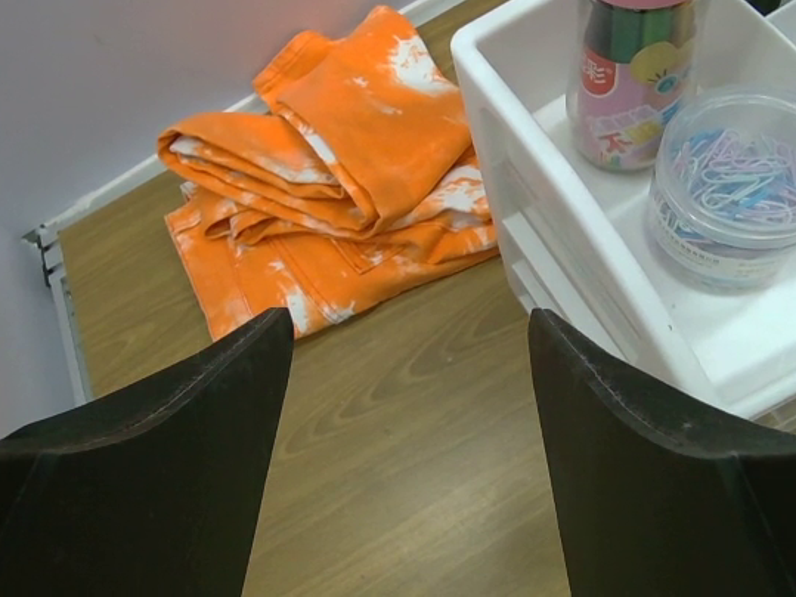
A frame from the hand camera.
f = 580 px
Looking at the image, is the pink-capped jar at (644, 21) situated on the gripper's left or right?
right
Tell me the along-axis distance from the gripper's tips to the pink-capped jar at (644, 21). Use mm. Roughly is fine.
83
how far is the folded orange cloth at (327, 182) in front of gripper along the direction its pointing
Use mm. Roughly is fine.
250
Could you tell me how far to the left or right the folded orange cloth at (327, 182) is from the fingers in mm? Roughly is fine. Use signs: + is right.
-77
